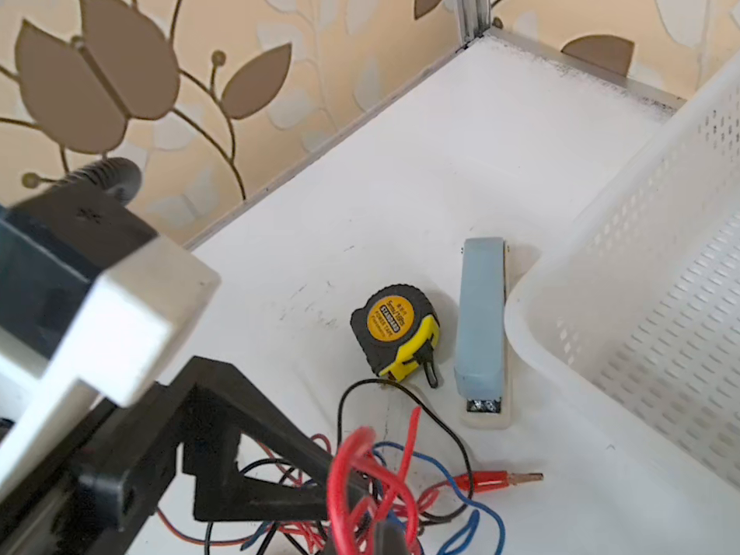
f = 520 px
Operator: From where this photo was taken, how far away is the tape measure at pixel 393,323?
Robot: 43.6 centimetres
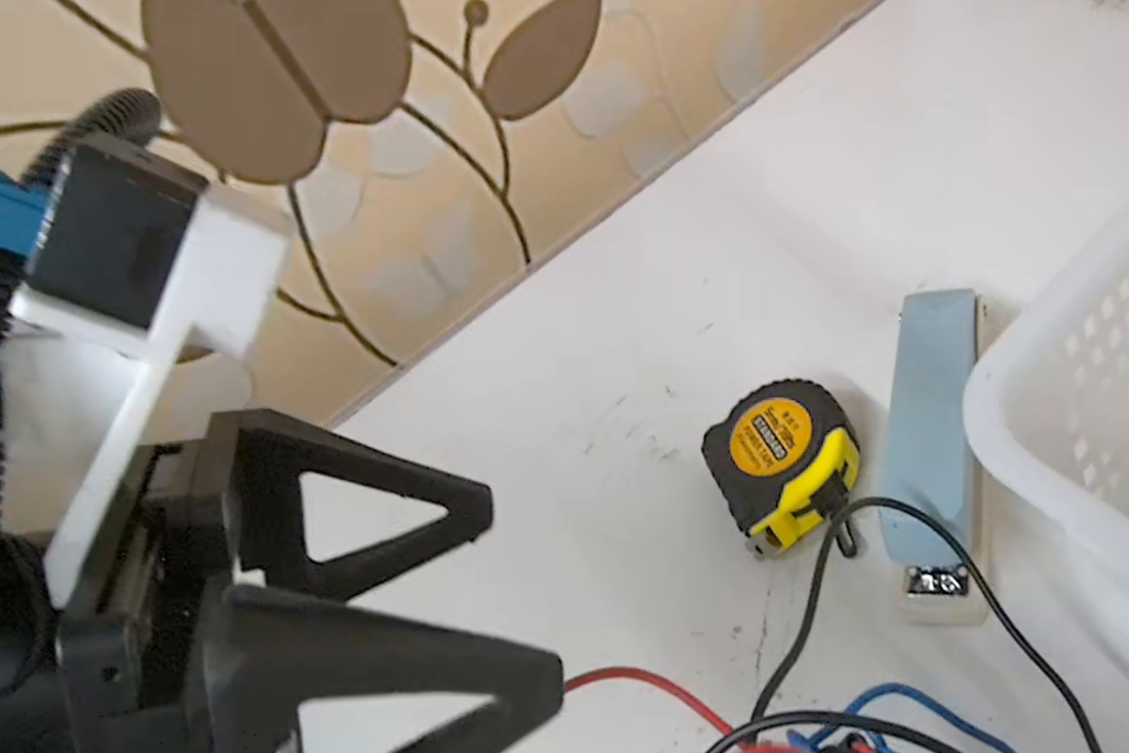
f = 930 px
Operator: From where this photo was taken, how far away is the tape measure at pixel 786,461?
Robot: 43.0 centimetres
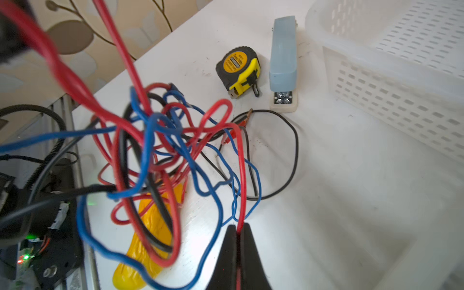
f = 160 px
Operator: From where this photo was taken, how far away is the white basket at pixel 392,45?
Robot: 23.7 centimetres
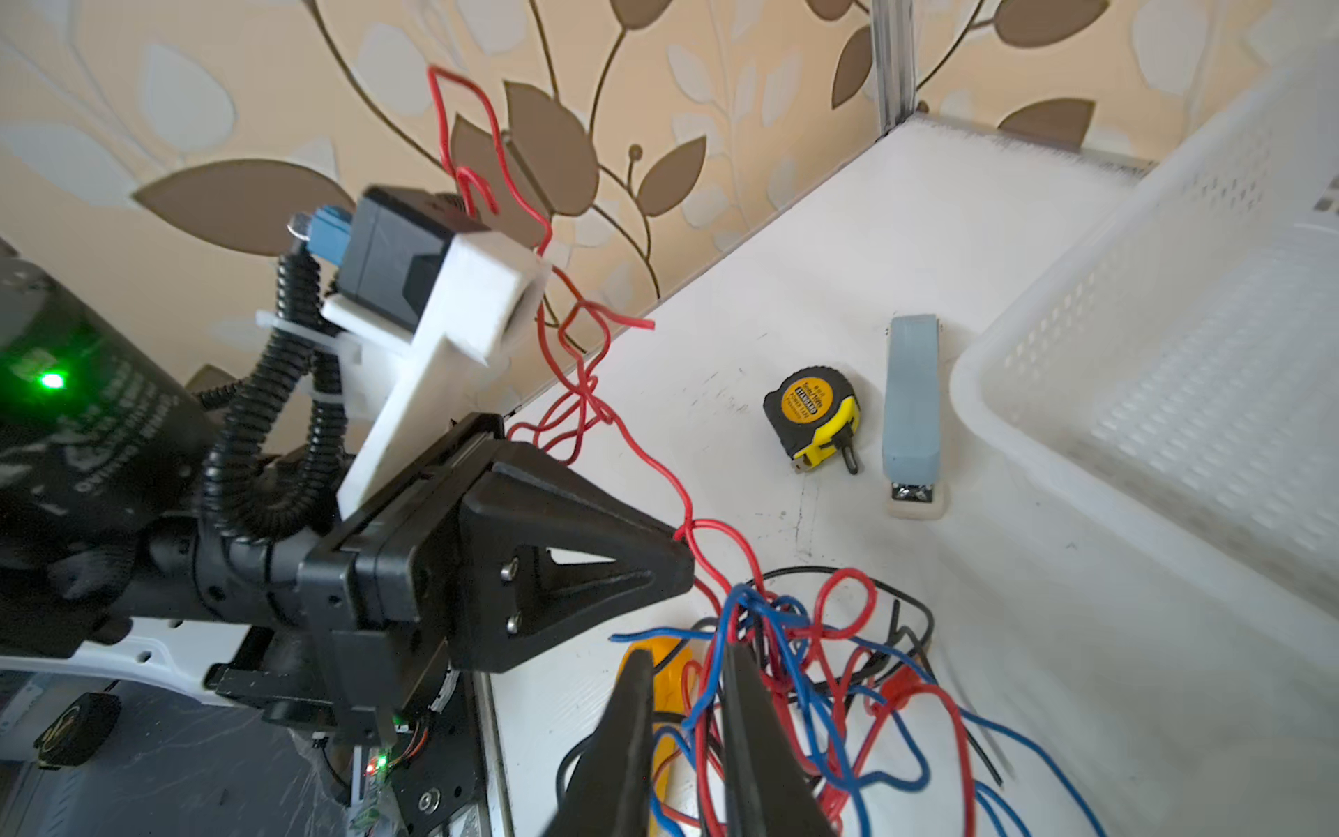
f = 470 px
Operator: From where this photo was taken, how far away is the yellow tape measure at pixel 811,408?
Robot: 36.9 centimetres
